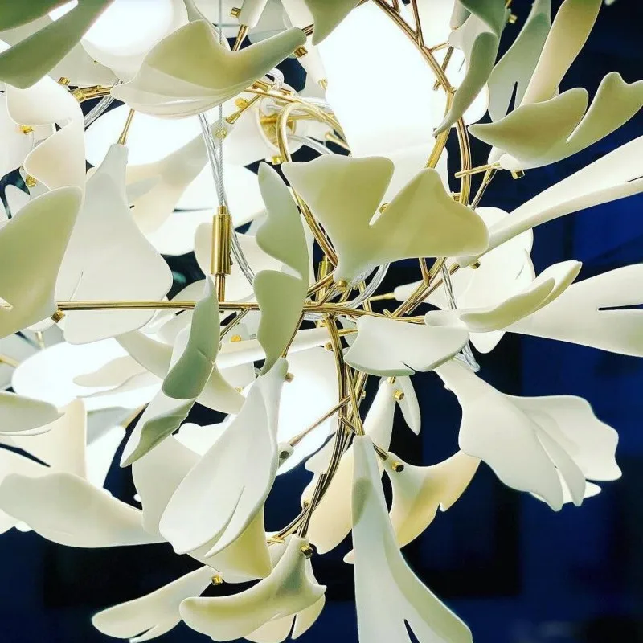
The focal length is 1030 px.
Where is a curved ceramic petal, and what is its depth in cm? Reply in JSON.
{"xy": [395, 224], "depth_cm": 48.1}
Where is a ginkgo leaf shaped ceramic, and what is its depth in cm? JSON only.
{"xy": [283, 284], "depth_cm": 45.3}
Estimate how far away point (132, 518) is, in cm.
62.1
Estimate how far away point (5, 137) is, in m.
0.639
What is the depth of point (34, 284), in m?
0.471
